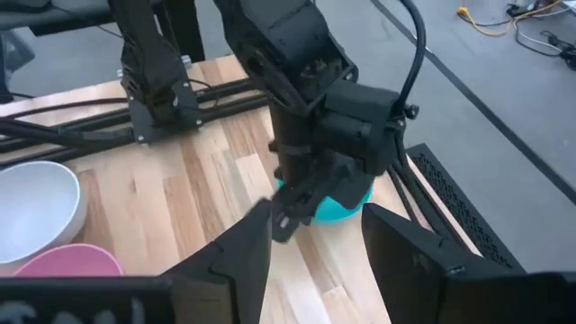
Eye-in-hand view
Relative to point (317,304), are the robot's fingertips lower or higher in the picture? higher
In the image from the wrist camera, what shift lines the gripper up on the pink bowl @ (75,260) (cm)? 29.2 cm to the left, 19.7 cm down
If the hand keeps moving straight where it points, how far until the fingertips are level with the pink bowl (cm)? 21.5 cm
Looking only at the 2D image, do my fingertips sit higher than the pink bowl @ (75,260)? yes
